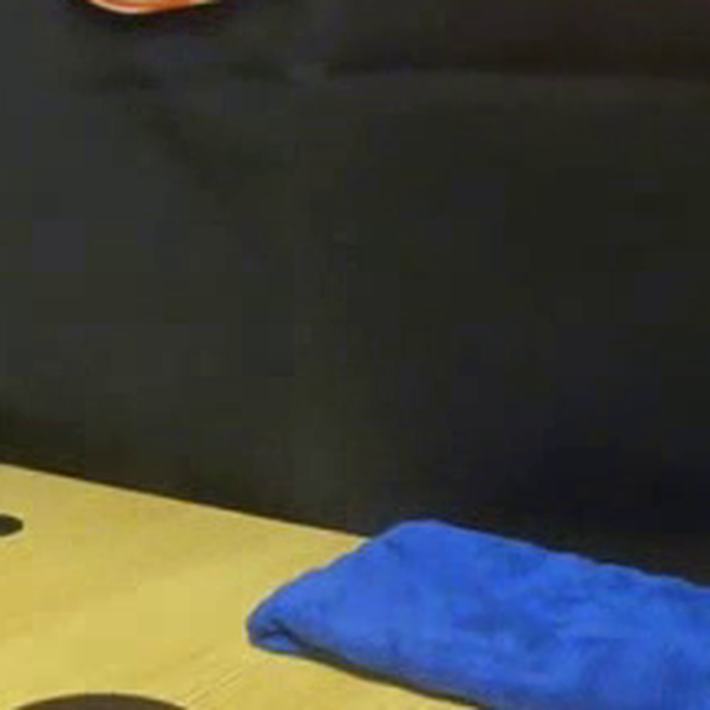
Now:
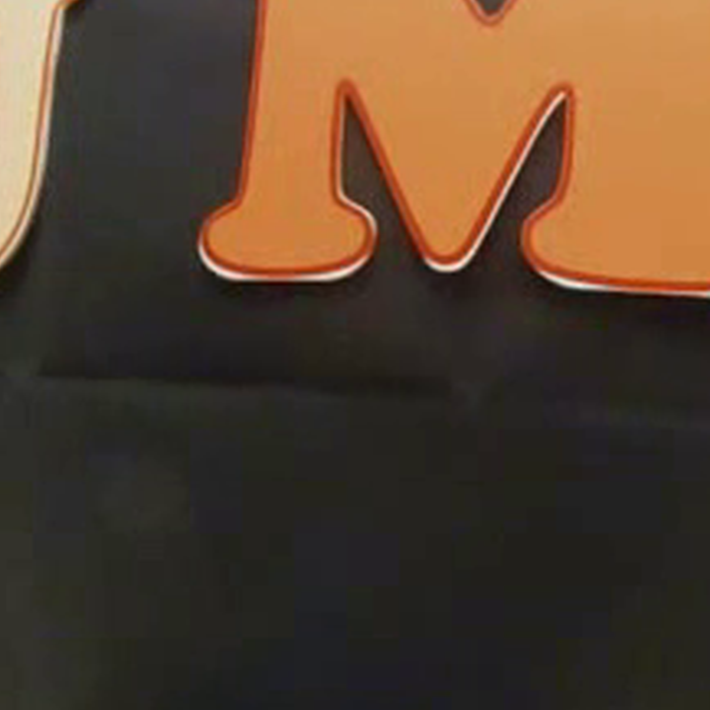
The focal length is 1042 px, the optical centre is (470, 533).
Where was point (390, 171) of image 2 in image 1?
out of view
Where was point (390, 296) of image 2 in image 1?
out of view
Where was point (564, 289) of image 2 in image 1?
out of view
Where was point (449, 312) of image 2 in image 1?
out of view
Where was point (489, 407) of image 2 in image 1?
out of view
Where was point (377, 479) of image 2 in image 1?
out of view
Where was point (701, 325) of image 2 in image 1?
out of view
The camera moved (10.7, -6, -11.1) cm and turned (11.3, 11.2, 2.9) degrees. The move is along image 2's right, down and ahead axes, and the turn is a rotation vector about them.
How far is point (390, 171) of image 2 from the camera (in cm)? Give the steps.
Same point in image 1: out of view, so can't triangulate
Estimated depth ≈ 61.5 cm
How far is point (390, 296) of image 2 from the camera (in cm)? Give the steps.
Same point in image 1: out of view, so can't triangulate
Estimated depth ≈ 62.6 cm
